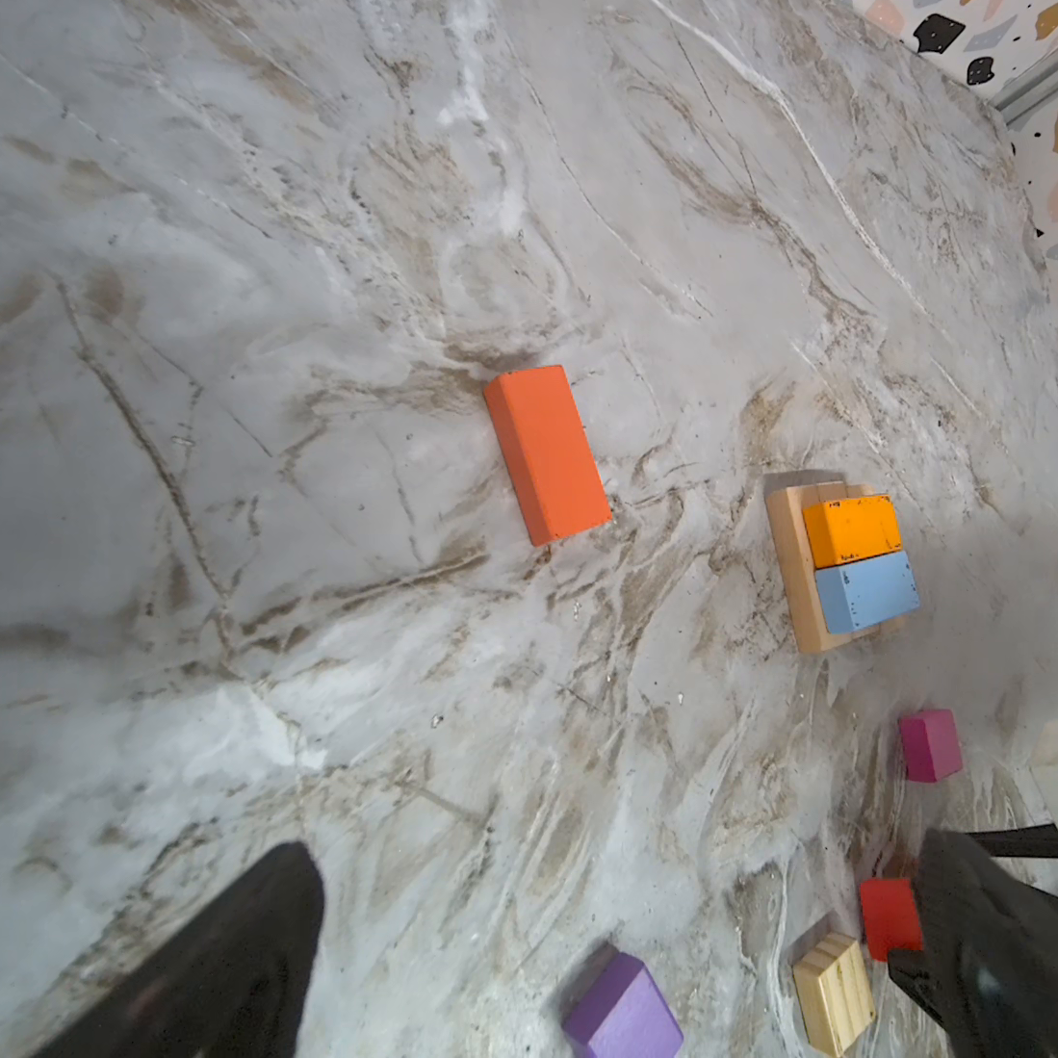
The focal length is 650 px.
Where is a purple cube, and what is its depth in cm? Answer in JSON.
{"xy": [625, 1008], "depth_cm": 21.2}
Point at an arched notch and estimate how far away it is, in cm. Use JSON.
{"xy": [890, 915], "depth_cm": 29.5}
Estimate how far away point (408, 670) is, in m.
0.209
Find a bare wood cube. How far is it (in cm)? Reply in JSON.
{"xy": [834, 993], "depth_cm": 26.7}
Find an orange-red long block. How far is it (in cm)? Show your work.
Position in the image: (548, 452)
Edge pixels: (519, 370), (574, 535)
Span in the image = sqrt((574 - 519)^2 + (535 - 370)^2) = 174 px
Actual span ≈ 6.1 cm
Distance = focal length * actual span / span in the image = 650 * 6.1 / 174 = 22.8 cm
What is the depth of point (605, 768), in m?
0.243
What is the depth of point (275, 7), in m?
0.232
